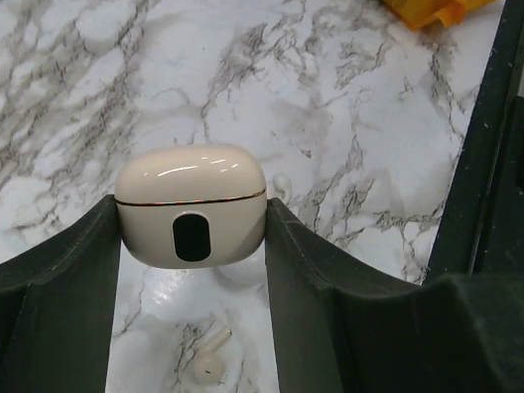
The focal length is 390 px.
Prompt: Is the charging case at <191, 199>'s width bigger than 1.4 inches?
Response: yes

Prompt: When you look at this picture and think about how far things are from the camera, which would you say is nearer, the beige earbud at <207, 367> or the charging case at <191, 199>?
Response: the charging case

